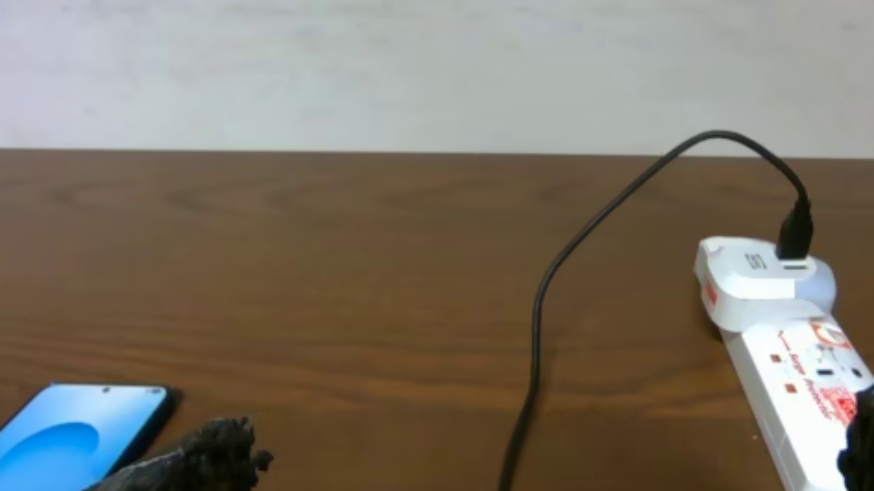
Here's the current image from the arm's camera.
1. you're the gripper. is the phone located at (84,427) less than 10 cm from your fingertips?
No.
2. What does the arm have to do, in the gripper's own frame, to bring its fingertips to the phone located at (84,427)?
Left: 22.1 cm, down: 13.3 cm and forward: 15.7 cm.
